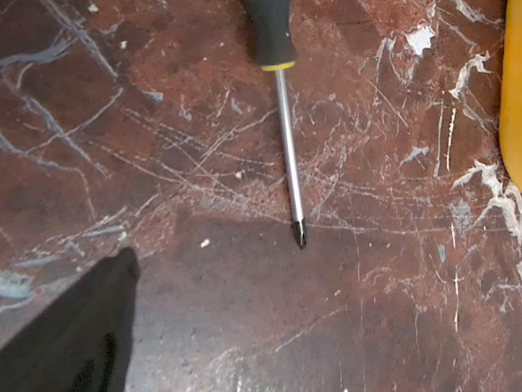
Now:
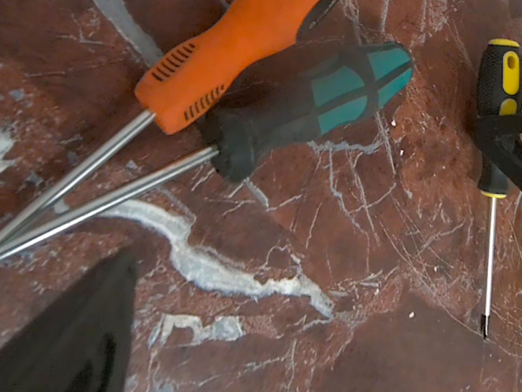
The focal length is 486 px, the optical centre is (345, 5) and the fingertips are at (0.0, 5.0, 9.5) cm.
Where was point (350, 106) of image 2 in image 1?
out of view
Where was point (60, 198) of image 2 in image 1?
out of view
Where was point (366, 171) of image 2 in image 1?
[48, 87]
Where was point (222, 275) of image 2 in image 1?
out of view
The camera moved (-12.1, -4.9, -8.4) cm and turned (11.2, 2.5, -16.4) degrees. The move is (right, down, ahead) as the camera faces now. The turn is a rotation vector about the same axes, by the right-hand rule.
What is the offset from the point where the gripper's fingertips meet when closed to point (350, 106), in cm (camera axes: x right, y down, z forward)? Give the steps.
Same point in image 1: out of view, so can't triangulate
Depth by eye ≈ 19.3 cm
Right of the camera ≈ 0.2 cm
Down from the camera ≈ 3.7 cm
Offset = (right, down, depth) - fingertips = (0.2, 3.7, 19.3) - (0.0, 5.0, 9.5) = (0.2, -1.3, 9.8) cm
Between the fingers? no
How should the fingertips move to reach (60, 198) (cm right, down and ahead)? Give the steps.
Same point in image 1: out of view, so can't triangulate
Depth by eye ≈ 14.2 cm
Right of the camera ≈ -8.3 cm
Down from the camera ≈ 5.3 cm
Offset = (right, down, depth) - fingertips = (-8.3, 5.3, 14.2) - (0.0, 5.0, 9.5) = (-8.3, 0.3, 4.7) cm
Between the fingers? no
